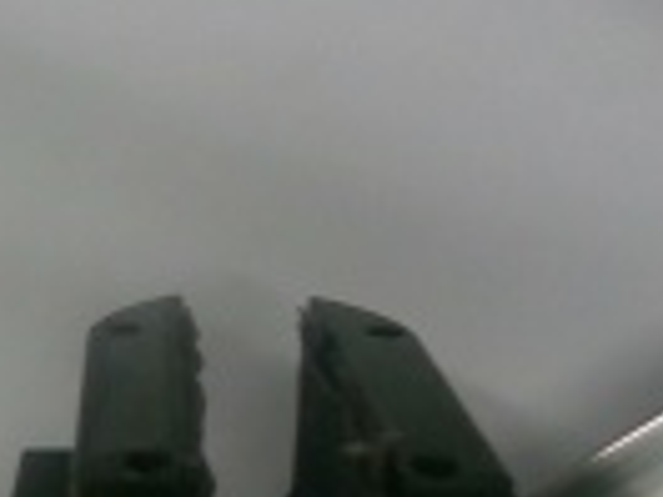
Query: From the camera, how far is pixel (278, 238)? Give it in centimetres.
Result: 13.8
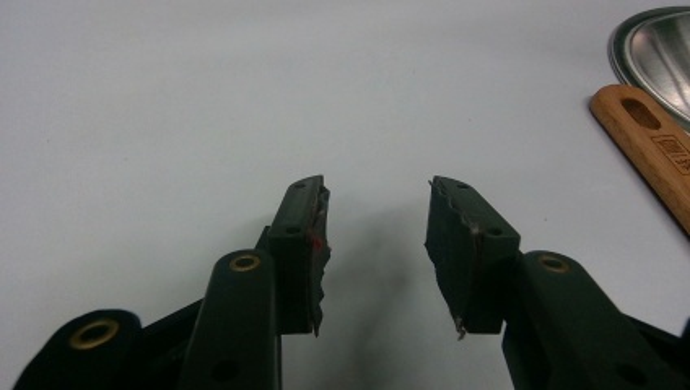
Query: From the camera, how far is pixel (635, 234)? Give it in centimetres.
Result: 12.9
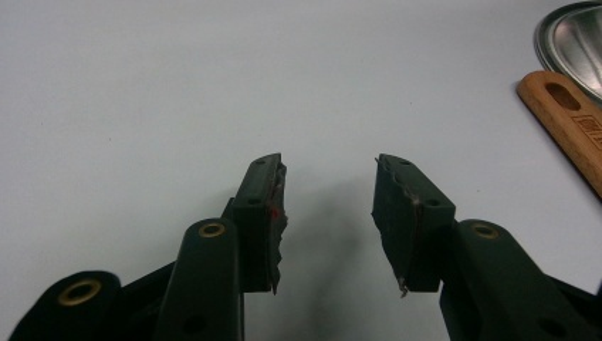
Query: From the camera, how far is pixel (337, 66)? Give it in centimetres.
Result: 17.6
